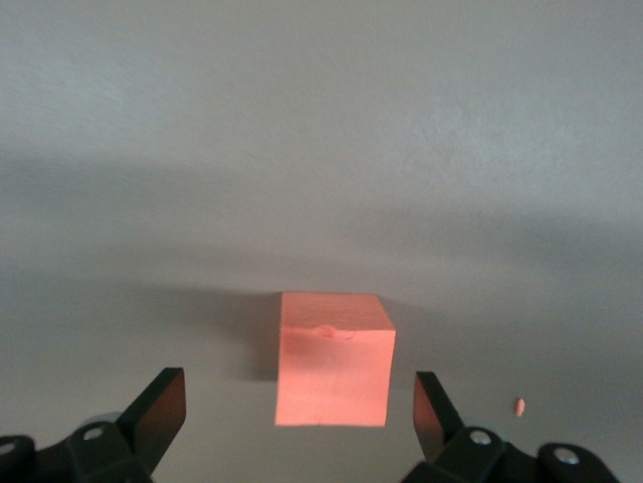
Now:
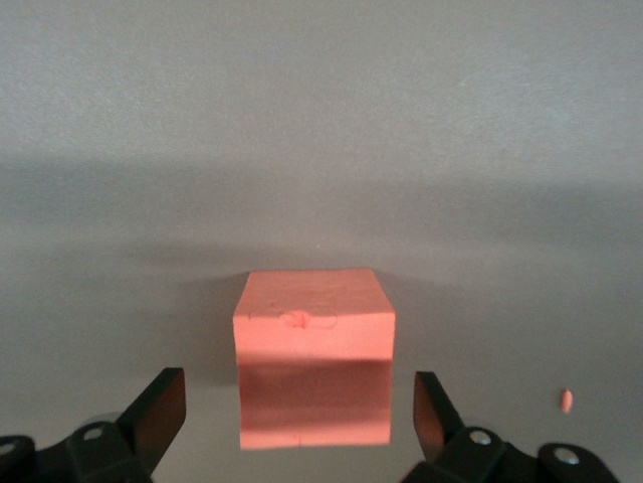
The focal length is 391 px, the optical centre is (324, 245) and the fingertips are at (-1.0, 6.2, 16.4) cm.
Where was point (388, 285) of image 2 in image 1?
[389, 308]
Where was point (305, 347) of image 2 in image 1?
[331, 352]
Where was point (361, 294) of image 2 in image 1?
[369, 315]
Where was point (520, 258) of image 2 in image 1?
[495, 285]
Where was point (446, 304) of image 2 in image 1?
[432, 325]
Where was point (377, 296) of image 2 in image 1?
[381, 317]
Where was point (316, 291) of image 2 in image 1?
[337, 311]
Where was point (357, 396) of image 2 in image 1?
[363, 392]
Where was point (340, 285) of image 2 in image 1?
[353, 307]
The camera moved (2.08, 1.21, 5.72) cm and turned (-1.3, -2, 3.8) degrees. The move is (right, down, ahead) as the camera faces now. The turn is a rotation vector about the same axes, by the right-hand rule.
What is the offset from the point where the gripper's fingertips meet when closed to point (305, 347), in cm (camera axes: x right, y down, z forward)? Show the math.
Same point in image 1: (331, 352)
Lens distortion: small
Without the rotation = (331, 352) rotated by (1.3, 2, -3.8) degrees = (351, 342)
Parallax in x = 351 - 305 = 46 px
Pixels from centre = 351 - 324 = 27 px
Depth = (focal length × move right - pixels from centre × move ahead) / parallax = (391 × 2.08 - 27 × 5.72) / 46 = (813.28 - 154.44) / 46 = 658.84 / 46 = 14.3 cm
Right of the camera = (x - centre x) × depth / focal length = (305 - 324) × 14.3 / 391 = -0.7 cm
Down from the camera = (y - centre y) × depth / focal length = (347 - 245) × 14.3 / 391 = 3.7 cm
Offset = (right, down, depth) - fingertips = (-0.7, 3.7, 14.3) - (-1.0, 6.2, 16.4) = (0.3, -2.5, -2.1) cm
Between the fingers? no
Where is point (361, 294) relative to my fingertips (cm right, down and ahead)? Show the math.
Same point in image 1: (369, 315)
Lens distortion: small
Without the rotation = (369, 315) rotated by (1.3, 2, -3.8) degrees = (387, 303)
Parallax in x = 387 - 361 = 26 px
Pixels from centre = 387 - 324 = 63 px
Depth = (focal length × move right - pixels from centre × move ahead) / parallax = (391 × 2.08 - 63 × 5.72) / 26 = (813.28 - 360.36) / 26 = 452.92 / 26 = 17.4 cm
Right of the camera = (x - centre x) × depth / focal length = (361 - 324) × 17.4 / 391 = 1.6 cm
Down from the camera = (y - centre y) × depth / focal length = (294 - 245) × 17.4 / 391 = 2.2 cm
Offset = (right, down, depth) - fingertips = (1.6, 2.2, 17.4) - (-1.0, 6.2, 16.4) = (2.6, -4.0, 1.0) cm
Between the fingers? no
